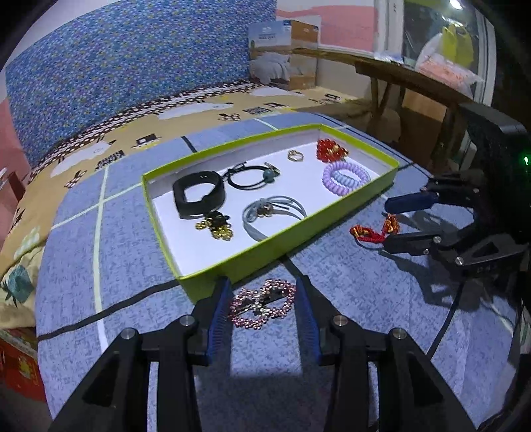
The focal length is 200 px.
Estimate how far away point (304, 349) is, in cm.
10.8
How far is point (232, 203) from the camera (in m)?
0.199
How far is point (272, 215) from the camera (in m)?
0.187
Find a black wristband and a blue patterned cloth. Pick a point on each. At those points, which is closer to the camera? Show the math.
Black wristband: pixel (189, 210), depth: about 17.5 cm
Blue patterned cloth: pixel (262, 383), depth: about 9.3 cm
Comparison: 9.3 < 17.5
Closer to the camera: blue patterned cloth
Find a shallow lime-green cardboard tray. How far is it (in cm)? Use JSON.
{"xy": [238, 266], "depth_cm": 12.5}
